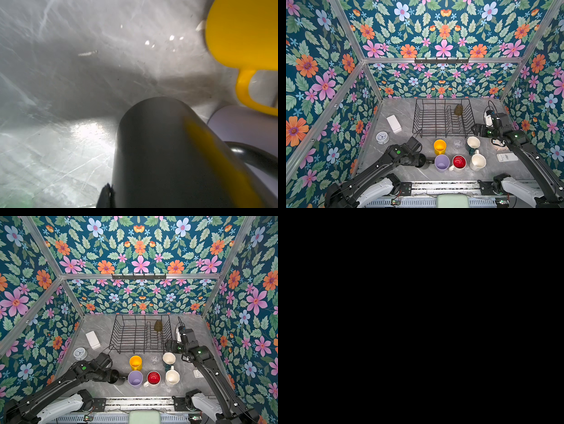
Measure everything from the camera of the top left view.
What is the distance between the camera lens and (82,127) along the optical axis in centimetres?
16.2

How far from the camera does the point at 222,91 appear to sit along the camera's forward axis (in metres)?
0.21

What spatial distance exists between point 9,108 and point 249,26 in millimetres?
220

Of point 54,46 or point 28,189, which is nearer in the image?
point 54,46

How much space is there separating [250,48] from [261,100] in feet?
0.40

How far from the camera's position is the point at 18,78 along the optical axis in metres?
0.13

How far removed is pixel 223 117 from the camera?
192mm

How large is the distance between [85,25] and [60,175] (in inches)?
6.12

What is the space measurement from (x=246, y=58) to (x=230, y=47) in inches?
0.63

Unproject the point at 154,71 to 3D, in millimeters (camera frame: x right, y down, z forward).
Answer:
(15, -33, 173)

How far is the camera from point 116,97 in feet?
0.55

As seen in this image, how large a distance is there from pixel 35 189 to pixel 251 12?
10.17 inches

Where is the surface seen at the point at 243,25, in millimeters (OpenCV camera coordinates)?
(82, -58, 138)

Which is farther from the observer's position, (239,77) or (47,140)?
(239,77)

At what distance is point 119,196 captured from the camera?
0.219 ft

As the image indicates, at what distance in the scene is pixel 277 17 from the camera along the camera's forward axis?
0.11 m

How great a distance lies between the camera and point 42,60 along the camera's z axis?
0.14 meters

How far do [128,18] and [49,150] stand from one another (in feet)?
0.51

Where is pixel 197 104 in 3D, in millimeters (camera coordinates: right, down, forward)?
(69, 1, 200)

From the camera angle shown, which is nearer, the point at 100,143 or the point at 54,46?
the point at 54,46

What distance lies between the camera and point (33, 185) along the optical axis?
0.520ft
